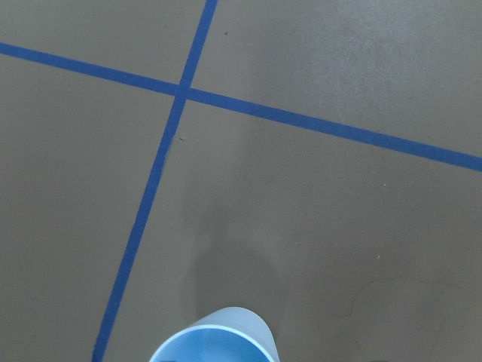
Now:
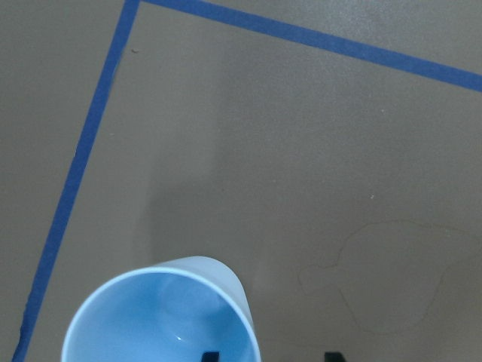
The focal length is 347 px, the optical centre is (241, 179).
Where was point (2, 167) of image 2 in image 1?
[77, 232]
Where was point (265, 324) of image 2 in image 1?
out of view
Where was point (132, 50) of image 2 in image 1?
[180, 138]
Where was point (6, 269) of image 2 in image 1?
[79, 315]
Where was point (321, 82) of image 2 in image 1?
[332, 162]
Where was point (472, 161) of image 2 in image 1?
[463, 227]
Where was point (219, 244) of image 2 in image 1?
[251, 296]
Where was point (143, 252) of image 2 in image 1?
[189, 302]
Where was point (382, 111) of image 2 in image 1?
[384, 185]
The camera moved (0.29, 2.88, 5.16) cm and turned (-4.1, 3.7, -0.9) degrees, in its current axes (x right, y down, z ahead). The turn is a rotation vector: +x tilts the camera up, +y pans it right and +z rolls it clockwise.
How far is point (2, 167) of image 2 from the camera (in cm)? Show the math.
Same point in image 1: (77, 232)
Lens distortion: small
Without the rotation = (77, 232) rotated by (4.1, -3.7, 0.9) degrees = (50, 205)
Parallax in x = 50 - 2 = 48 px
Pixels from centre = 50 - 241 = -191 px
Depth = (focal length · move right - pixels from centre · move ahead) / parallax = (347 · 0.29 - (-191) · 5.16) / 48 = (100.63 - (-985.56)) / 48 = 1086.19 / 48 = 22.6 cm
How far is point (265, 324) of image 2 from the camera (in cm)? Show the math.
Same point in image 1: out of view, so can't triangulate
Depth ≈ 21.2 cm
